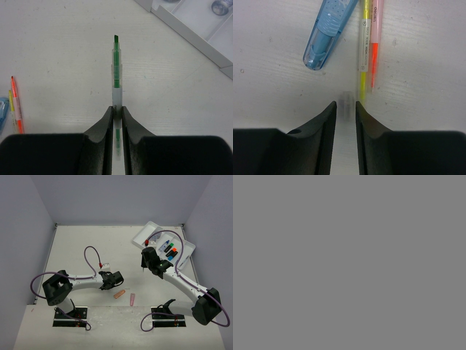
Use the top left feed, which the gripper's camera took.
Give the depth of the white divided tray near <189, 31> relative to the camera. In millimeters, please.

Roughly 243mm.

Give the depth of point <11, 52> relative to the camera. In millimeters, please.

Roughly 301mm.

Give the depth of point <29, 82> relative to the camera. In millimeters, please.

Roughly 298mm.

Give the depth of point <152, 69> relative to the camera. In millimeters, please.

Roughly 279mm.

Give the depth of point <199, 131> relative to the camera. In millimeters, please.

Roughly 272mm.

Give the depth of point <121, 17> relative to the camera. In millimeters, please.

Roughly 284mm.

